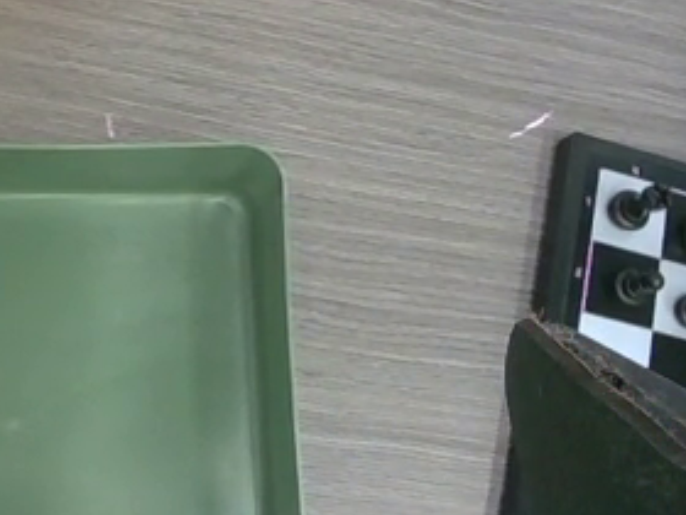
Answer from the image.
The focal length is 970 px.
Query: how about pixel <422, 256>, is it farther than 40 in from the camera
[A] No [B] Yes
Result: [A] No
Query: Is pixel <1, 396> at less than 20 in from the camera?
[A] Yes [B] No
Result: [A] Yes
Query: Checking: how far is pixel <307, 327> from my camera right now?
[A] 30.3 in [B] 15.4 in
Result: [B] 15.4 in
